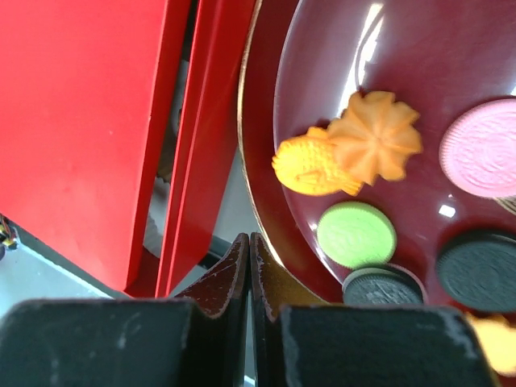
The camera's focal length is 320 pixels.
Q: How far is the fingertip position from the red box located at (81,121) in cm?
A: Roughly 9.9 centimetres.
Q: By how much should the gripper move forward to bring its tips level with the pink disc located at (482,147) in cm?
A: Roughly 2.4 centimetres.
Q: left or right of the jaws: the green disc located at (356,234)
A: Right.
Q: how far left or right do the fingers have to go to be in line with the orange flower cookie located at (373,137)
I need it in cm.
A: Right by 5.7 centimetres.
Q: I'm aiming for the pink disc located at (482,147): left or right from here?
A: Right.
